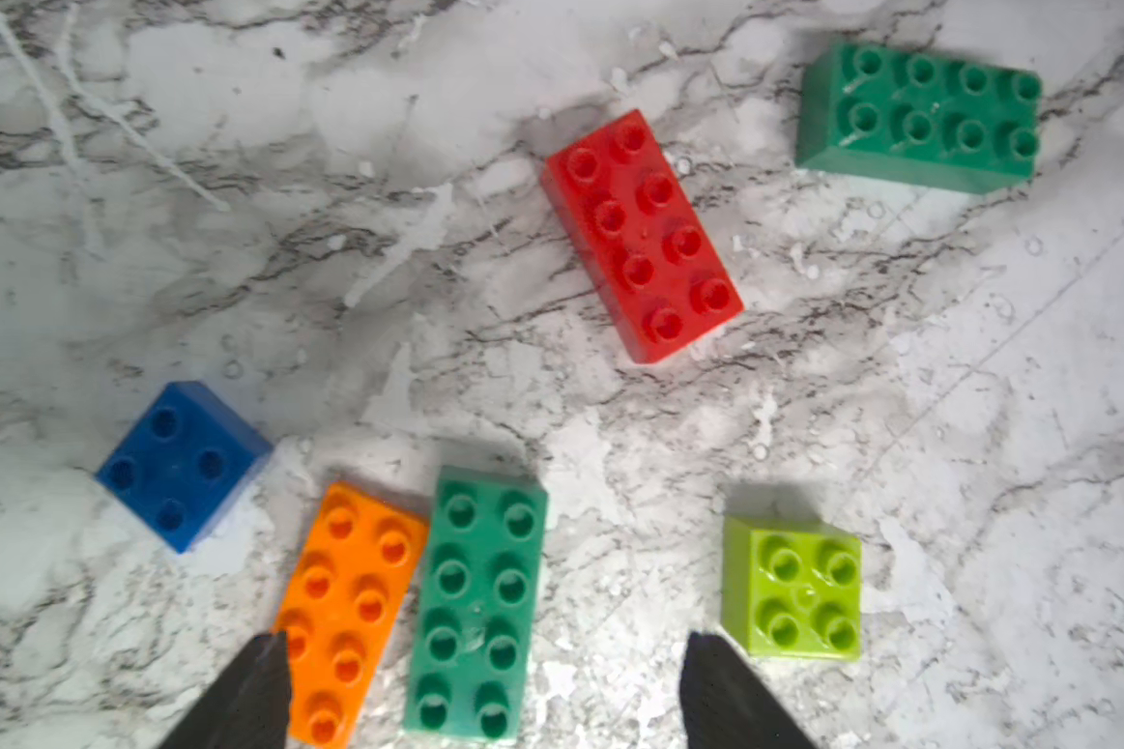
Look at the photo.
object width the blue brick at (x=193, y=453) = 0.03 m
Euclidean the orange brick at (x=354, y=574)–the lime brick at (x=792, y=566) = 0.12 m
the blue brick at (x=193, y=453) depth value = 0.17 m
the lime brick at (x=792, y=566) depth from viewpoint = 0.18 m
